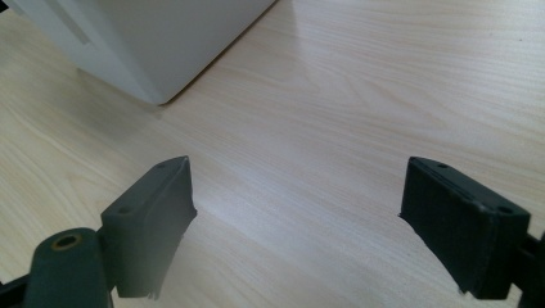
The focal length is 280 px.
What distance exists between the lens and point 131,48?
187 mm

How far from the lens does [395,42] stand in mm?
243

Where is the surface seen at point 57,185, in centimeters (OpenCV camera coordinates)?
(-16.5, 2.4, 21.3)

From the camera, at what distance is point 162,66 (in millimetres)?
213

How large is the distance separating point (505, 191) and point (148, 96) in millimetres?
254

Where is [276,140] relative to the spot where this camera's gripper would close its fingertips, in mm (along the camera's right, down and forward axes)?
(-5, -16, 93)

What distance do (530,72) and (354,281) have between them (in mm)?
201

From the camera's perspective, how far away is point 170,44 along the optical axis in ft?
0.69

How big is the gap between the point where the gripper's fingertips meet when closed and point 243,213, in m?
0.08

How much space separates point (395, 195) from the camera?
170 millimetres

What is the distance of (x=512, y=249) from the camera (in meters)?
0.07

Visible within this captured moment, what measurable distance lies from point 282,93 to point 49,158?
200mm

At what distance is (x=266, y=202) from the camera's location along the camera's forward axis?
0.590 ft

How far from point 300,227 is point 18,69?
0.37 m

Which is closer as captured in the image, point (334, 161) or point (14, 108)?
point (334, 161)

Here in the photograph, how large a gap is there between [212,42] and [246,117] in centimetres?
8.0

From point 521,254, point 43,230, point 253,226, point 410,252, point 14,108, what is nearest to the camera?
point 521,254

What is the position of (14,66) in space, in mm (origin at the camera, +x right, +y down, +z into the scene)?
(-297, -101, 321)

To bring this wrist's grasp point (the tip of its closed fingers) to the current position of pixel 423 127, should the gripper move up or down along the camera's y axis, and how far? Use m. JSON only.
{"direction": "up", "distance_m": 0.025}

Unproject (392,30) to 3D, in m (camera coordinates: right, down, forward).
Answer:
(0.110, -0.112, 0.252)

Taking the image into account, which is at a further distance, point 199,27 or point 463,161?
point 199,27

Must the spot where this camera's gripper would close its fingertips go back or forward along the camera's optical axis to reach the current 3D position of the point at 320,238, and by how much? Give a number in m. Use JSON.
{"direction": "forward", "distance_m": 0.050}

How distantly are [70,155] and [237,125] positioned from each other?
0.463 ft

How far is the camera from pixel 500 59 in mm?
214

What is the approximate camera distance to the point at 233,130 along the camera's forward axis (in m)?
0.22

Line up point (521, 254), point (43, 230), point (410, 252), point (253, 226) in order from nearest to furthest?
point (521, 254), point (410, 252), point (253, 226), point (43, 230)

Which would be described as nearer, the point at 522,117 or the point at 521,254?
the point at 521,254
